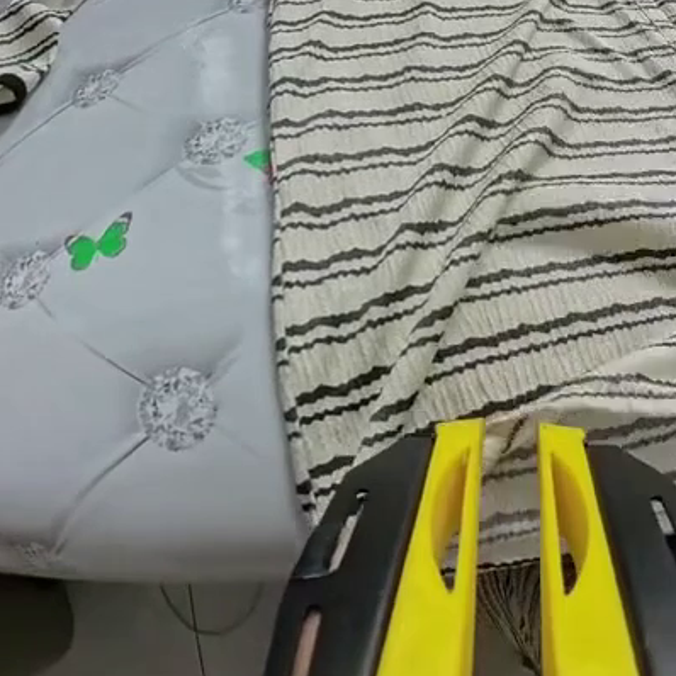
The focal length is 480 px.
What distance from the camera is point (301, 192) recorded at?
0.244 metres

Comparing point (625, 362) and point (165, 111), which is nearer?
point (625, 362)

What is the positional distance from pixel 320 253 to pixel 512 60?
0.181m

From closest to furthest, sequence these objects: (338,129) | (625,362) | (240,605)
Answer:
(625,362), (338,129), (240,605)

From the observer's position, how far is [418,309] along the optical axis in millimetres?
214

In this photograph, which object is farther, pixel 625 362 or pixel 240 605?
pixel 240 605

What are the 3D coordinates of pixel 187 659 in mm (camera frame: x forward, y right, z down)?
(940, -398, 683)

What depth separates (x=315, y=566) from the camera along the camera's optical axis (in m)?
0.081

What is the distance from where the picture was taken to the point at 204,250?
24.1cm

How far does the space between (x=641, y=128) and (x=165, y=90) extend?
298 mm

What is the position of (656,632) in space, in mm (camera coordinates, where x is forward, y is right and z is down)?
(52, 46, 45)

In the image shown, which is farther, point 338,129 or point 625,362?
point 338,129

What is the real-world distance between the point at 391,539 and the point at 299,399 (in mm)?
124

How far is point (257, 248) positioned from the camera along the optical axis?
238 mm

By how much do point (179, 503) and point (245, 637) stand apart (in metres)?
0.951

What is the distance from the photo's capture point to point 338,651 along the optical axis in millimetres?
65

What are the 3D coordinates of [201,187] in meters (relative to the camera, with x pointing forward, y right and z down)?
(0.257, -0.076, -0.079)

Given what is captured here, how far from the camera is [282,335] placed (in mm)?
214

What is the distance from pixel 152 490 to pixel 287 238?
0.418 ft

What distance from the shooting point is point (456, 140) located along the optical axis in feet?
0.814

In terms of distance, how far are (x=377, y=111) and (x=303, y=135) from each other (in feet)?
0.146

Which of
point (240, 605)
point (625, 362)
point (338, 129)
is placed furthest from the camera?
point (240, 605)

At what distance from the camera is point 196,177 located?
26.0 cm
